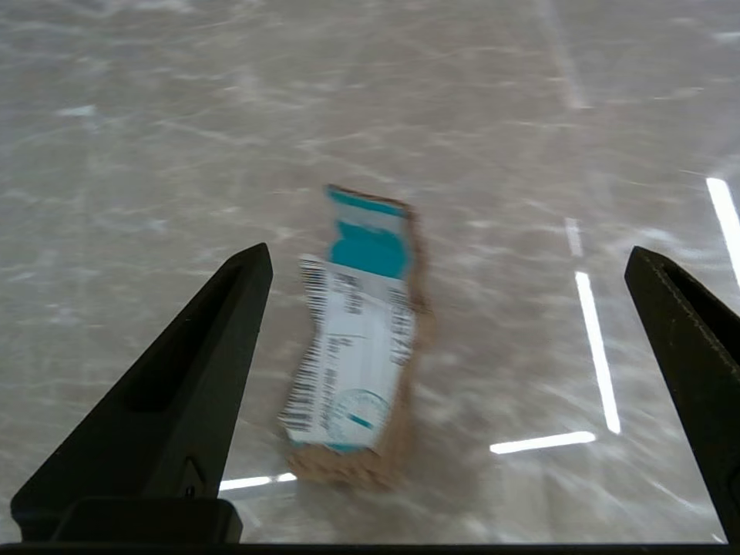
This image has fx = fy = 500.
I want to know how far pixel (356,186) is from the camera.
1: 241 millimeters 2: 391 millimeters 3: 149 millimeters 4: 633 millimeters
1: 241 millimeters
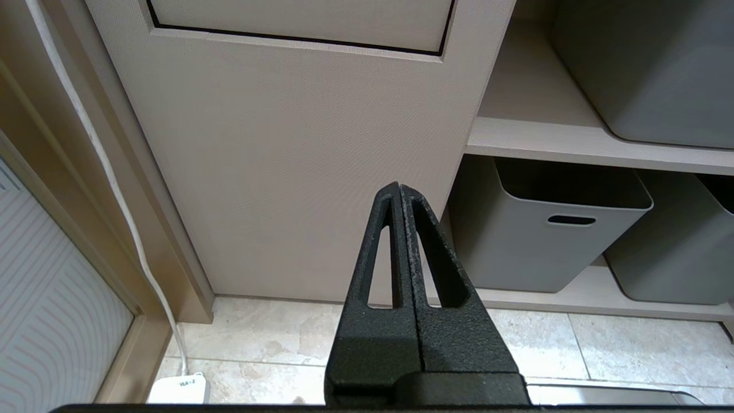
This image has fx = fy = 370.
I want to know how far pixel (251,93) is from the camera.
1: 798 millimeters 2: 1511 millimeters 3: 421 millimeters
3: 421 millimeters
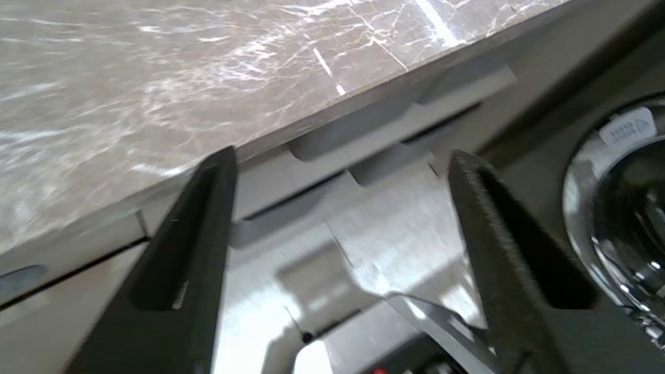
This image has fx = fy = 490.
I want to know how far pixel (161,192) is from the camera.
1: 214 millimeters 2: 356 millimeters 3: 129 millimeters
2: 356 millimeters
